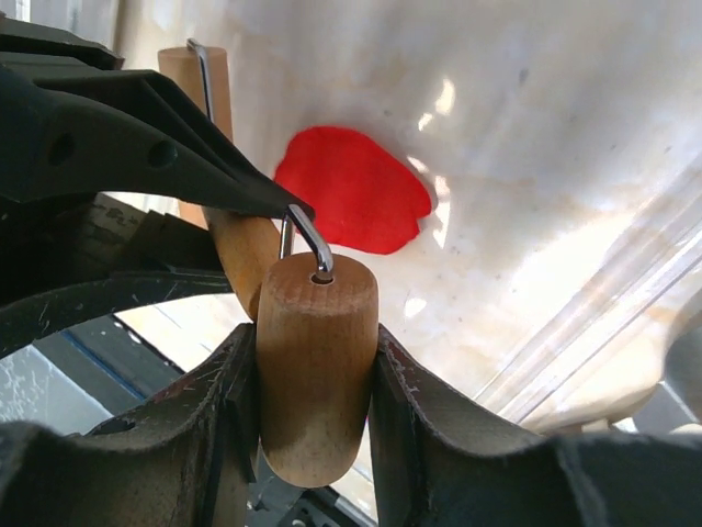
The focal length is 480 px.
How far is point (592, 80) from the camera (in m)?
0.181
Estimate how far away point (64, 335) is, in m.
0.442
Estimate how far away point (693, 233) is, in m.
0.186
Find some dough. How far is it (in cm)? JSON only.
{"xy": [355, 189], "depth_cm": 24.2}
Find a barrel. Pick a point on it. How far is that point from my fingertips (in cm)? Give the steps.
Where the fingertips would meet: at (314, 332), depth ≈ 14.9 cm
Barrel: at (317, 296), depth ≈ 10.4 cm
Ahead = object depth - fingertip depth = 10.4 - 14.9 = -4.5 cm
Right of the fingertips ≈ 0.2 cm
Down from the fingertips ≈ -1.4 cm
Total distance = √(ahead² + right² + down²) = √((-4.5)² + 0.2² + (-1.4)²) = 4.7 cm
